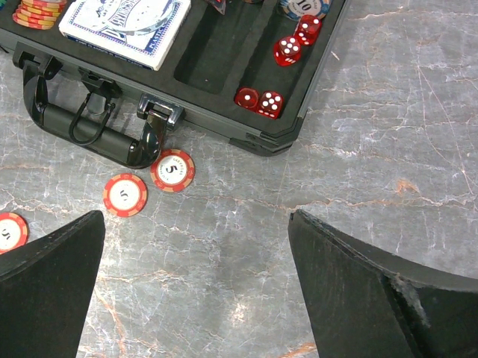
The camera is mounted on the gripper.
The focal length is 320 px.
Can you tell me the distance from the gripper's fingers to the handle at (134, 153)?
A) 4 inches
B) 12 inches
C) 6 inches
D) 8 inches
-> C)
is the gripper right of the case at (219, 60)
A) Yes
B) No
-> B)
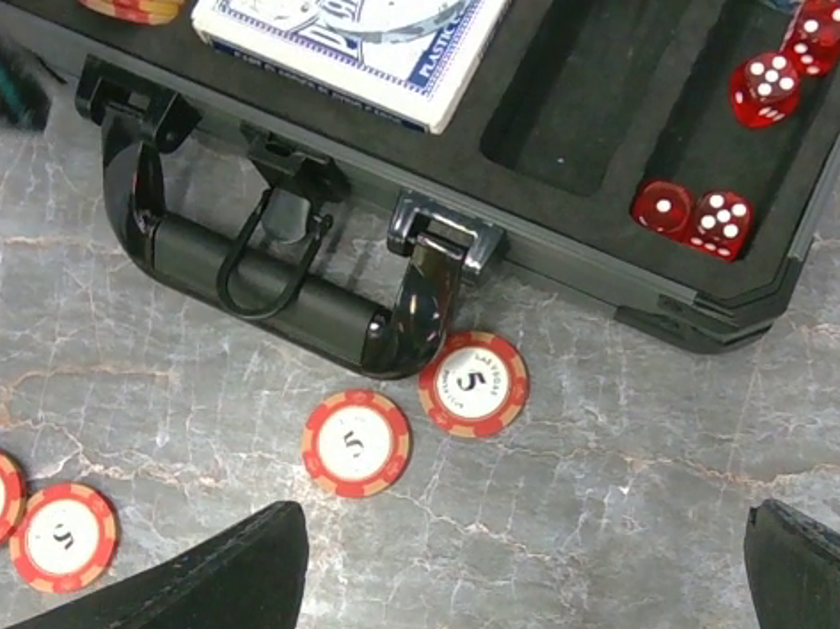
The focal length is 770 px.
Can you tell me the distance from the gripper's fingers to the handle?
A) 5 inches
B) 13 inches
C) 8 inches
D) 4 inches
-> A)
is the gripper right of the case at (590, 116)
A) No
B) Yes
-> A)
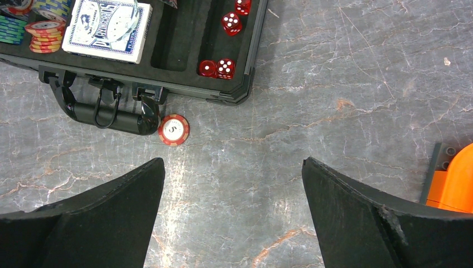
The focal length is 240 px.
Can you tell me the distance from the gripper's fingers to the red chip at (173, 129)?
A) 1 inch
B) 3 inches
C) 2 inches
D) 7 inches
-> D)
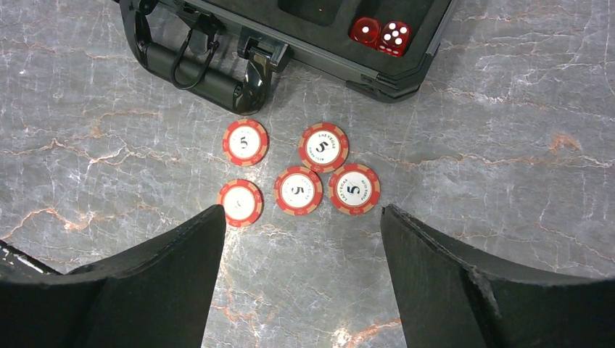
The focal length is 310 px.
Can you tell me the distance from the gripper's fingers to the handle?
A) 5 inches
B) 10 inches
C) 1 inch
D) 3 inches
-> A)
